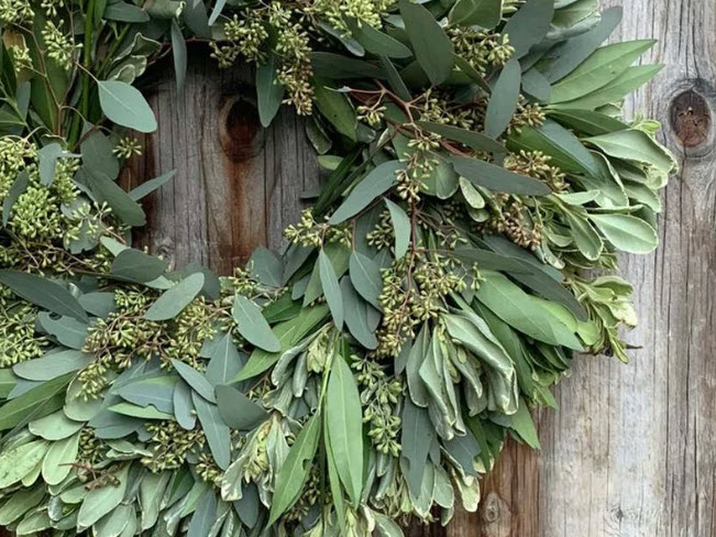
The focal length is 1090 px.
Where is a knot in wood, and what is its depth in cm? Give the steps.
Position in the image: (240, 129)
Endpoints: (237, 95), (243, 161)
Span in pixels = √((243 - 237)² + (161 - 95)²) = 66 px
Actual span ≈ 4.6 cm
Distance from the camera = focal length · actual span / span in pixels = 1090 · 4.6 / 66 = 76.0 cm
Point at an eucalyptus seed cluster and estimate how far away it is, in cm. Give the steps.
Position in the image: (145, 337)
Endpoints: (80, 371), (223, 311)
Span in pixels = √((223 - 80)² + (371 - 311)²) = 155 px
Actual span ≈ 9.5 cm
Distance from the camera = focal length · actual span / span in pixels = 1090 · 9.5 / 155 = 66.8 cm
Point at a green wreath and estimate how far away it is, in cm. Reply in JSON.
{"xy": [57, 121], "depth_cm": 66.9}
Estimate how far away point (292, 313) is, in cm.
68.3
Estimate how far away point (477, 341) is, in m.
0.639
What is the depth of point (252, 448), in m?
0.649
